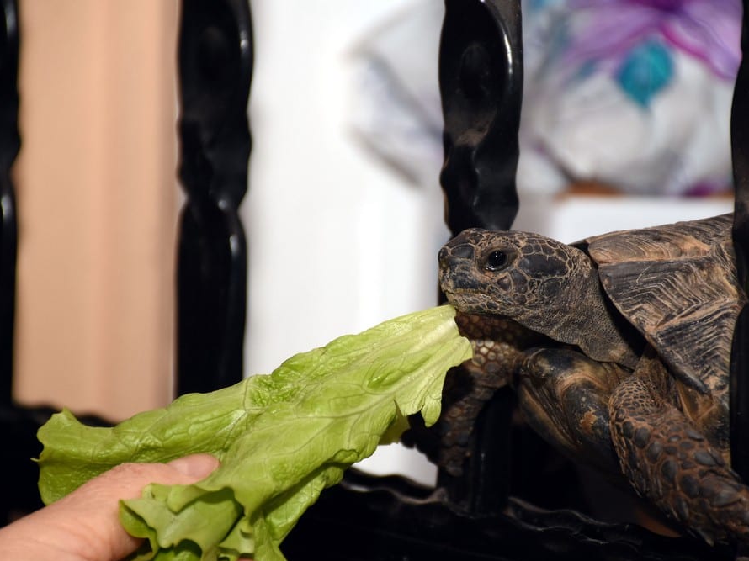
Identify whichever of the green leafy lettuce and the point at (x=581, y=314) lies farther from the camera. The point at (x=581, y=314)
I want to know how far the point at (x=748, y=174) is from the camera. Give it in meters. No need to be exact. About 0.41 metres
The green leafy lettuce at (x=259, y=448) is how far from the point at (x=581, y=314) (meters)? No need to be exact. About 0.13 metres
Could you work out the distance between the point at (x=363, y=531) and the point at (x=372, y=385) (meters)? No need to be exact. About 0.07 metres
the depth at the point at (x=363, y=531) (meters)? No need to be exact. About 0.49 metres
